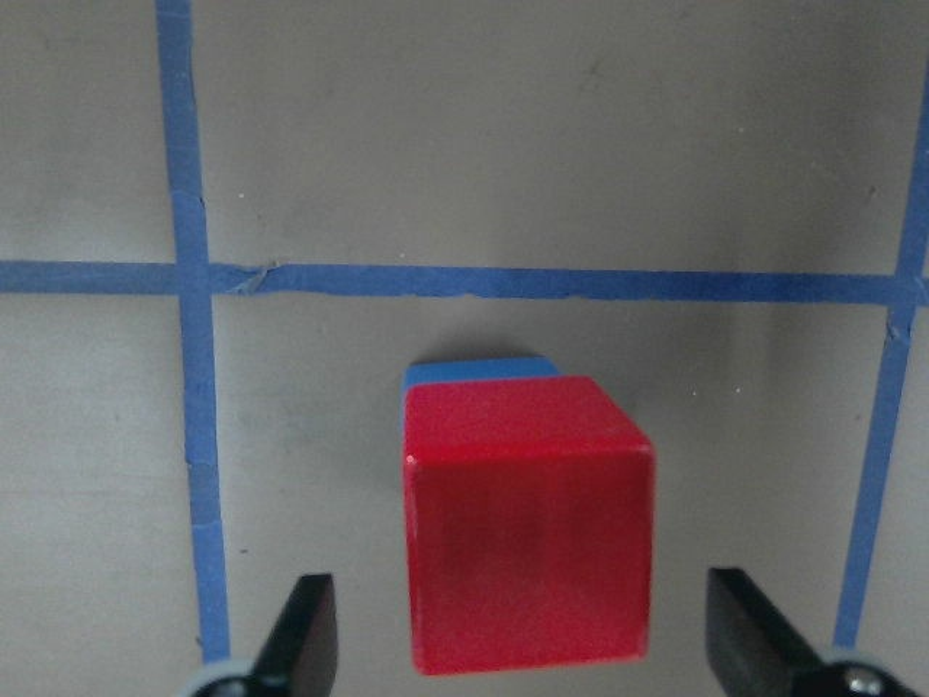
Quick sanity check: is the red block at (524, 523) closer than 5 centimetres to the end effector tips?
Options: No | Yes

Yes

